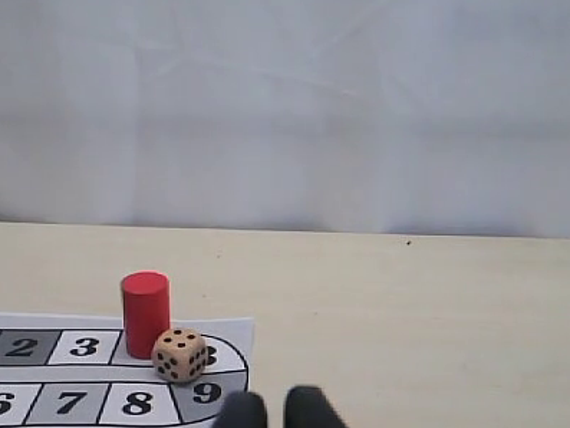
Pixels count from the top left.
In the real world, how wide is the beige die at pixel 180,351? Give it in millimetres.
I'd say 38mm.

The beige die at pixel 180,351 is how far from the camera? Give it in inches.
18.6in from the camera.

